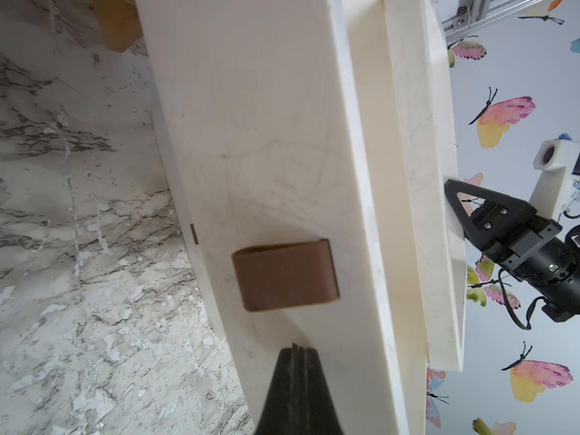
what is distance of the point at 488,217 to the camera
[a] 27.7 cm
[b] 18.6 cm
[c] 41.3 cm
a
What's the depth to the point at 453,182?
[a] 27.8 cm
[b] 7.2 cm
[c] 11.3 cm
[d] 17.7 cm
a
I need to know if the point at 261,62 is closer than 3 cm to the camera.
[a] No
[b] Yes
a
Please compute the straight-line distance between the point at 488,217 and the point at 261,62.
[a] 15.6 cm
[b] 22.3 cm
[c] 31.8 cm
c
Looking at this photo, what's the depth of the point at 8,161?
[a] 26.7 cm
[b] 16.7 cm
[c] 10.5 cm
[d] 42.6 cm
b
Let me know the depth of the point at 502,323.
[a] 13.6 cm
[b] 55.1 cm
[c] 110.9 cm
[d] 27.4 cm
b
Please tell me the depth of the point at 349,126 as seen from the camera.
[a] 12.9 cm
[b] 6.8 cm
b
Camera distance of the point at 446,247?
[a] 10.3 cm
[b] 15.7 cm
[c] 23.8 cm
[d] 36.2 cm
b
